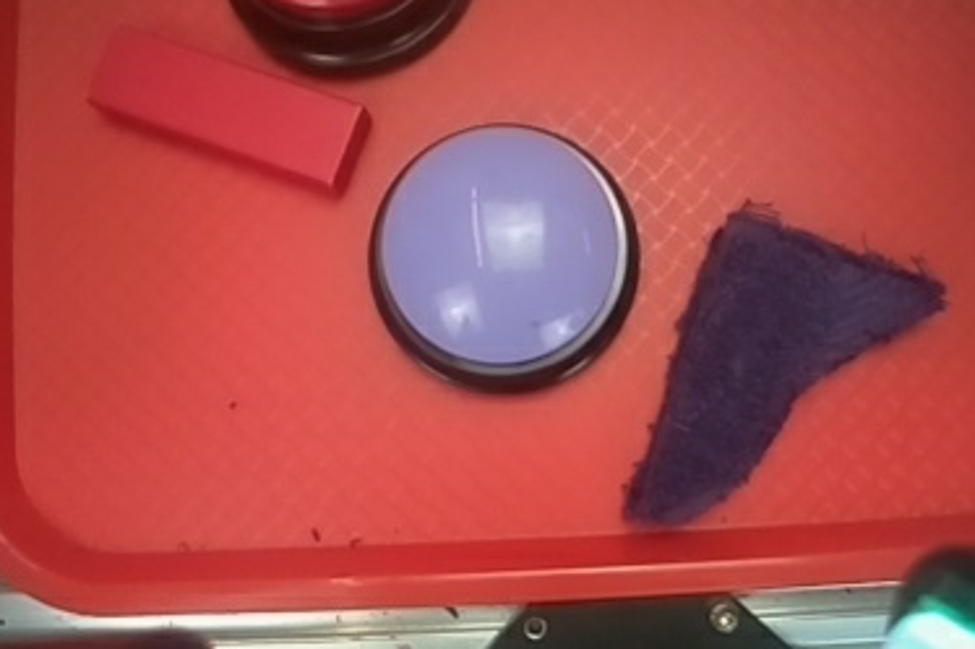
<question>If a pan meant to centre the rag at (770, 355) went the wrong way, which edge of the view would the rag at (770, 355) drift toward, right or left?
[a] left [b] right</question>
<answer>b</answer>
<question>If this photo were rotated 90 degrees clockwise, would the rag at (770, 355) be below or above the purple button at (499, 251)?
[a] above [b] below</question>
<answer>b</answer>
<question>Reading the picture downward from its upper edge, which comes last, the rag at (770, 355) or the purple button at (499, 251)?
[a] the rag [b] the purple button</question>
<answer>a</answer>
